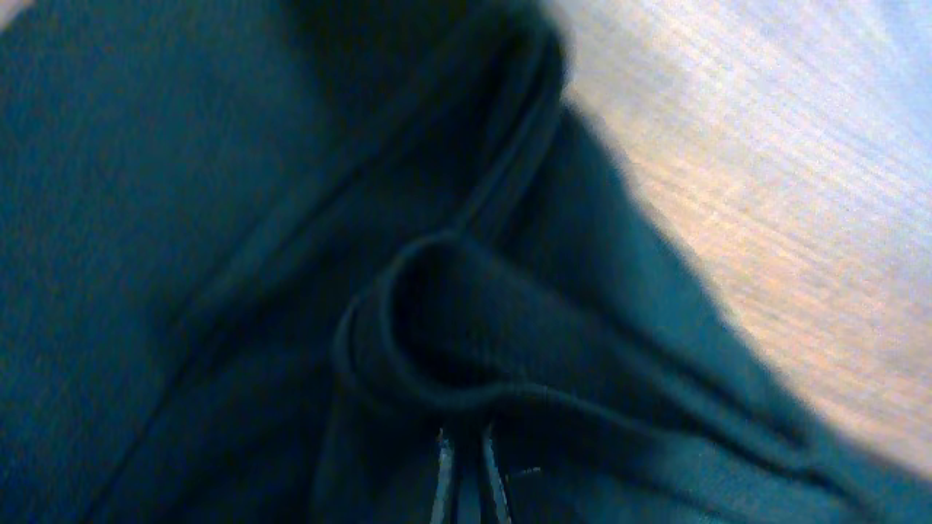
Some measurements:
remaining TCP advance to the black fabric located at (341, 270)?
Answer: Roughly 3.3 centimeters.
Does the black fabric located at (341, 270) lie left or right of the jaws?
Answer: Confirmed: left.
